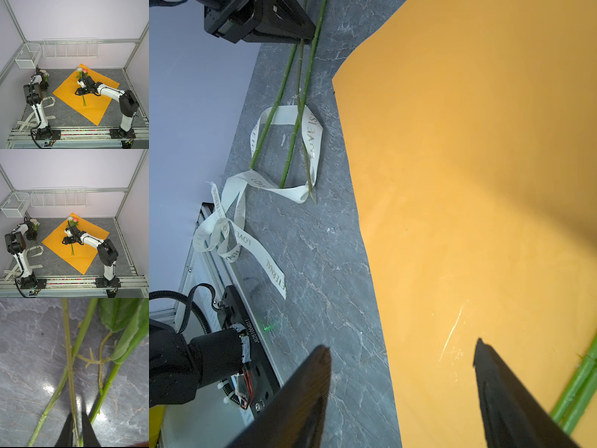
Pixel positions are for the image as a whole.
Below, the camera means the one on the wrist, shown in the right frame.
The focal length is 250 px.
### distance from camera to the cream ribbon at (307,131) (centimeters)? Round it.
about 32 cm

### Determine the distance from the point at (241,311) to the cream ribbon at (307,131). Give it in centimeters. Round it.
about 29 cm

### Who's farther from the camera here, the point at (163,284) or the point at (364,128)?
the point at (163,284)

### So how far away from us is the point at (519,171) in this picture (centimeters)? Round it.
about 16 cm

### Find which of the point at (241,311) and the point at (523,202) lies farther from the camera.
the point at (241,311)

